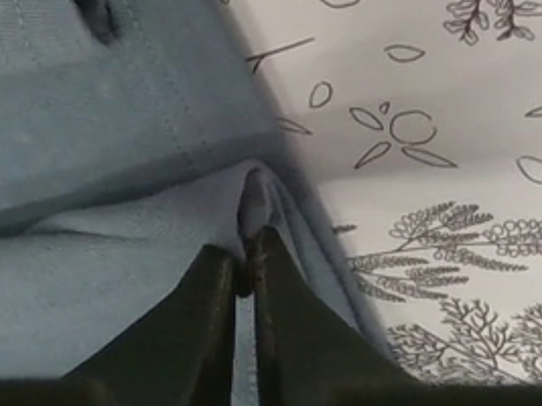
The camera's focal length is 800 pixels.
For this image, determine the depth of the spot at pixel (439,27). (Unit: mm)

131 mm.

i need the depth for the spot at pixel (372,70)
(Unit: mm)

139 mm.

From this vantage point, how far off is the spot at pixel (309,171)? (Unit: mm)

158 mm.

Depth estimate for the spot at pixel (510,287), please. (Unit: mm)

167 mm.

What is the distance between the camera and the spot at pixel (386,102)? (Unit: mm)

143 mm.

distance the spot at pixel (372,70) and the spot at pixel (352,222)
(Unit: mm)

38 mm.

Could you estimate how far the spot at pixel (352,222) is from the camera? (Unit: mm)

165 mm.

